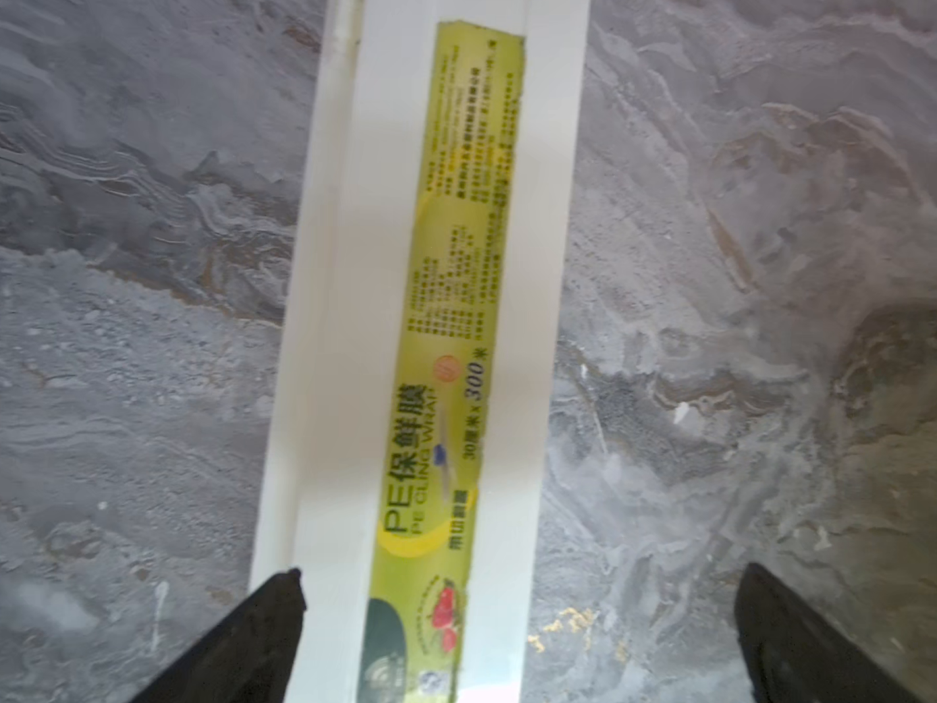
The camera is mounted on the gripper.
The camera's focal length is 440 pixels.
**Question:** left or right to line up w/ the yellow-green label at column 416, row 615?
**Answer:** I'm going with left.

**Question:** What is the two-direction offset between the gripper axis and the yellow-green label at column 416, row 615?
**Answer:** Move 3.0 cm to the left and 4.1 cm down.

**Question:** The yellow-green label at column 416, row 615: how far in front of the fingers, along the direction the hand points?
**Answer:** It's 2.0 cm.

